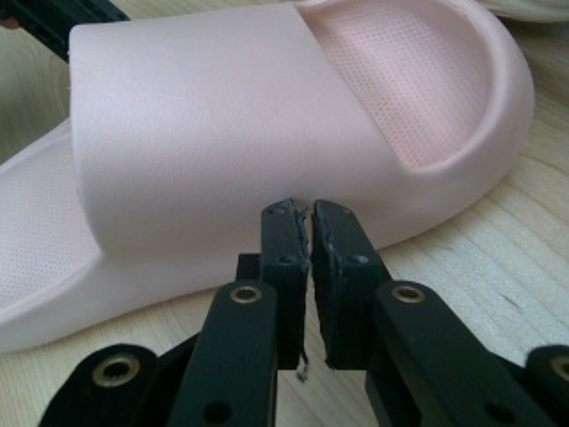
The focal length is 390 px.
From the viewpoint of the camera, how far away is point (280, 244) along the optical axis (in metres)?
0.08

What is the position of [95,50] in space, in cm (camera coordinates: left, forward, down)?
(5.4, 10.8, -4.7)

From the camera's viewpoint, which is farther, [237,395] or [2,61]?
[2,61]

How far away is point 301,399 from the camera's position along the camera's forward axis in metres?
0.13

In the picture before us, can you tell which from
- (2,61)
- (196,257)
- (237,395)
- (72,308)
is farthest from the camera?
(2,61)

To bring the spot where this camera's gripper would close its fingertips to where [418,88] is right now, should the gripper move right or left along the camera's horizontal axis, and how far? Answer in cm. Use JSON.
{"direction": "right", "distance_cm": 3.7}

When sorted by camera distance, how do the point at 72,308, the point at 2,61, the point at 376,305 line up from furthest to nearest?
the point at 2,61, the point at 72,308, the point at 376,305

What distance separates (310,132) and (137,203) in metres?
0.04

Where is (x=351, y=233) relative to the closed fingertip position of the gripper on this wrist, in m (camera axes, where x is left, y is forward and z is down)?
(-0.009, -0.028, -0.002)

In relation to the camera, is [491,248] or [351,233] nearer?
[351,233]

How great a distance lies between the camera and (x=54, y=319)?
150 millimetres

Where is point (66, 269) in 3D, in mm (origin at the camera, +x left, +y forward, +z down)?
(86, 150, 22)

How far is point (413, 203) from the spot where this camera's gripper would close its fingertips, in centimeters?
3.4

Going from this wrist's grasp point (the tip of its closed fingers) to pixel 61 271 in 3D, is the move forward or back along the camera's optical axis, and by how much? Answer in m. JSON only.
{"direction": "forward", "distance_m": 0.038}

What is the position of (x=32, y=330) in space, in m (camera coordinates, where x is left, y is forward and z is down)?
(0.103, 0.155, 0.048)

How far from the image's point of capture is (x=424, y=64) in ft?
0.41

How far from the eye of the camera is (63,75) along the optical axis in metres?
0.26

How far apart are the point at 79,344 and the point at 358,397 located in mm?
119

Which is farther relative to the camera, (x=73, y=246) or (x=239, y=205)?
(x=73, y=246)

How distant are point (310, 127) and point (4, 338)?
0.16 meters

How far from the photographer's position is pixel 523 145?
13.9cm

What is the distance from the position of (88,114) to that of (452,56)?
0.10m

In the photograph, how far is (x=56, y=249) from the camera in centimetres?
15.8

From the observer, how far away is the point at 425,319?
0.07 metres

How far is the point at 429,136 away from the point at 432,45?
0.106 feet

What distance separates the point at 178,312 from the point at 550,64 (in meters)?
0.17

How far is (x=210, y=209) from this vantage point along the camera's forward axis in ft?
0.32
